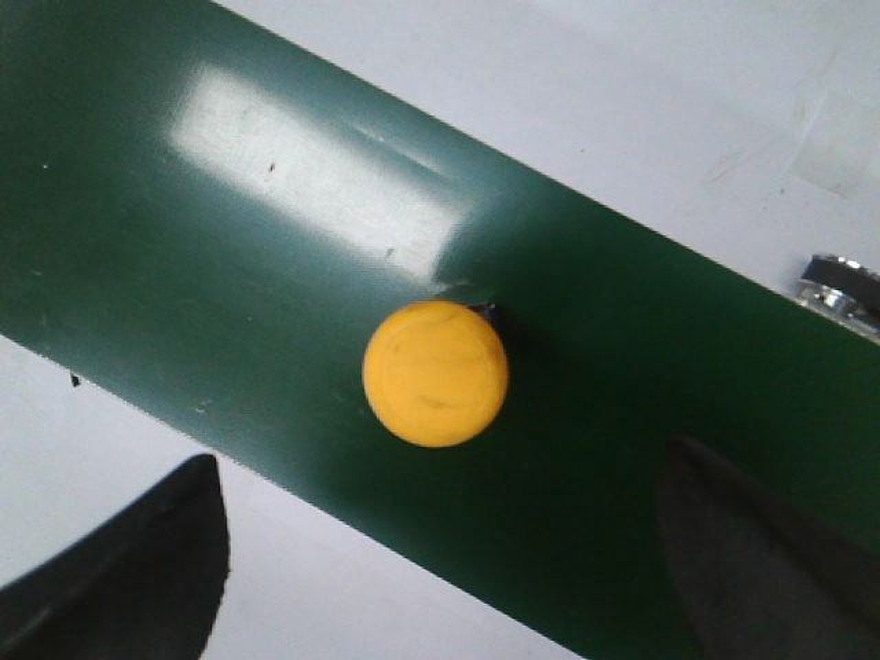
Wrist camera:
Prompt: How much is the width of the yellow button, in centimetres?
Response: around 3.3 centimetres

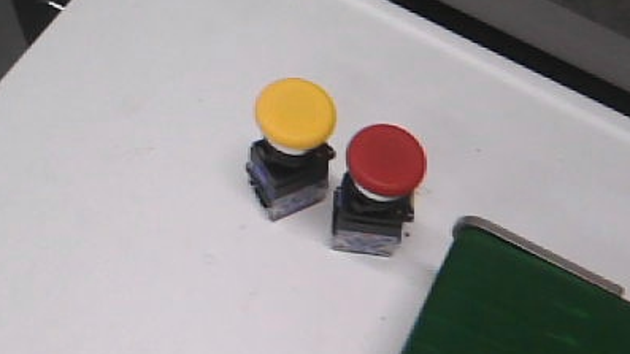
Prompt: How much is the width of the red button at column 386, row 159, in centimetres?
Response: around 3.6 centimetres

